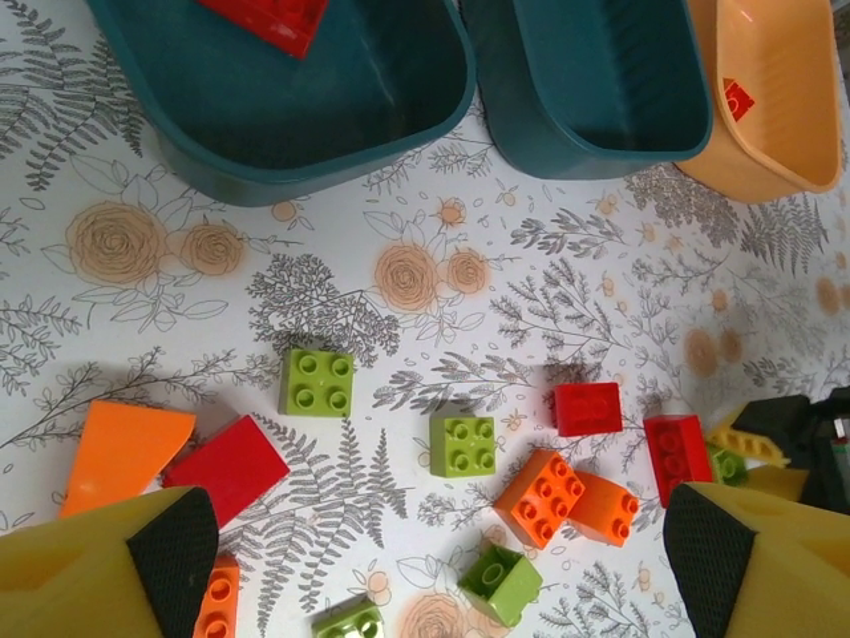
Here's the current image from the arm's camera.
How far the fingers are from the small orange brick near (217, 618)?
Approximately 17.5 centimetres.

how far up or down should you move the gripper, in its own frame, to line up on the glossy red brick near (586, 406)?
11.7 centimetres down.

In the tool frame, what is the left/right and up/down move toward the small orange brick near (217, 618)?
9.1 centimetres left; 13.3 centimetres down.

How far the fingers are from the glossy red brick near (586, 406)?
Approximately 24.8 centimetres.

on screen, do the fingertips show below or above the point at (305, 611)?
Above.

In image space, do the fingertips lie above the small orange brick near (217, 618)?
Yes.

